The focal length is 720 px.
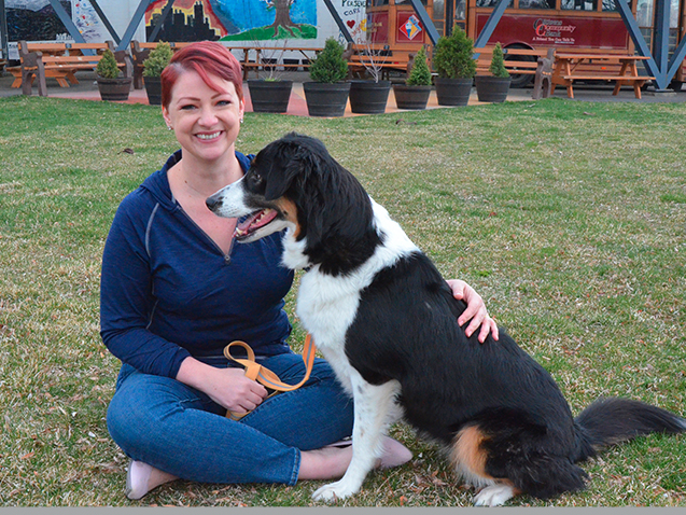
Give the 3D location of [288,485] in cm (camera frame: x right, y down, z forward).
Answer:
(-19, 79, 250)

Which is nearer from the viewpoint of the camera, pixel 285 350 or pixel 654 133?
pixel 285 350

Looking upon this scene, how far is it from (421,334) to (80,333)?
208 centimetres

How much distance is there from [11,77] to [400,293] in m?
20.7

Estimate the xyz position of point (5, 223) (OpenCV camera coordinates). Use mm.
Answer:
(-2611, -263, 5470)

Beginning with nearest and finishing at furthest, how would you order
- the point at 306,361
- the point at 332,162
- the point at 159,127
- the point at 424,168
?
the point at 332,162 < the point at 306,361 < the point at 424,168 < the point at 159,127

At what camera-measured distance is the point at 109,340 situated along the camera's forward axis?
2.52 metres

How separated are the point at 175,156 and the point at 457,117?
9.39m

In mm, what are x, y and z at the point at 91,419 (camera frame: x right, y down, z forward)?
(-1024, 659, 2882)

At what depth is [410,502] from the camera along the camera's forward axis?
8.04ft

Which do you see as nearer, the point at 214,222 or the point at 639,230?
the point at 214,222

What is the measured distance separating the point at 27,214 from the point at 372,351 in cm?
430

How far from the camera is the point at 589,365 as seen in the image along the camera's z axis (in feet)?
11.4

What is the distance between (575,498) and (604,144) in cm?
783

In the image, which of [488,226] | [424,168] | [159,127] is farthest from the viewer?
[159,127]

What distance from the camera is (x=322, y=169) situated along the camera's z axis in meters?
2.17

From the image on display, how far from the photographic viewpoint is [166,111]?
2.45 metres

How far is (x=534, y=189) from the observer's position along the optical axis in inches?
273

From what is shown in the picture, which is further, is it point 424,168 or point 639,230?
point 424,168

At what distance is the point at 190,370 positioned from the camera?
2.47m

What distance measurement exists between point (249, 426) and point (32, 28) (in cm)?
2266

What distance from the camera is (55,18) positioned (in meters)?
22.0

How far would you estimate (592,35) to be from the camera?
56.5ft
